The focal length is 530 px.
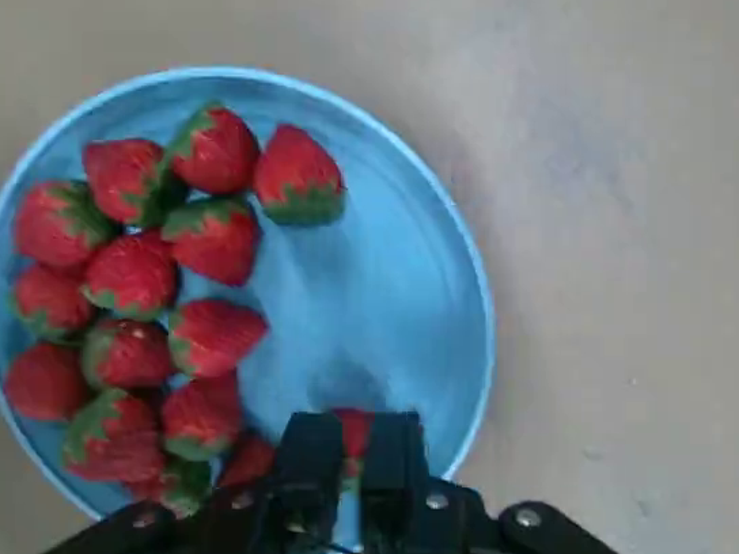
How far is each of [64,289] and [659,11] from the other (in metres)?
0.24

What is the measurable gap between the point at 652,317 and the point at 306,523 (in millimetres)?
163

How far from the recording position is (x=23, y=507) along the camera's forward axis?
254 millimetres

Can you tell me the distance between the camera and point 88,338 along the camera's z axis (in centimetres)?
20.0

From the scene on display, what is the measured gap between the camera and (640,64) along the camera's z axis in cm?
18.7

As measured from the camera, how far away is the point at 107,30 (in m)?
0.20

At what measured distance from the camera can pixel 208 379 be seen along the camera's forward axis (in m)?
0.21

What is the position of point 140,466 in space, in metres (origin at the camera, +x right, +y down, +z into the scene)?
(-0.081, 0.067, 0.188)

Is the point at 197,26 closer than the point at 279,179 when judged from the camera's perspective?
No

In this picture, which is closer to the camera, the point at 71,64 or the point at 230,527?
the point at 230,527

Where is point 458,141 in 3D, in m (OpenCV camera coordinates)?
(0.034, -0.052, 0.199)

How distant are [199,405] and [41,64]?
0.480 feet

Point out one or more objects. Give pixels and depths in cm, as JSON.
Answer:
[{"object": "blue plate", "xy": [360, 284], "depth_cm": 20.9}]

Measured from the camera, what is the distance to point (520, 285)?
209 mm

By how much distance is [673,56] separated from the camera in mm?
186

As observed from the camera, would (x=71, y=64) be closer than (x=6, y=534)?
Yes

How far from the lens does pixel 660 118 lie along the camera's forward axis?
7.50 inches

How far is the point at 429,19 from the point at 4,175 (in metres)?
0.18
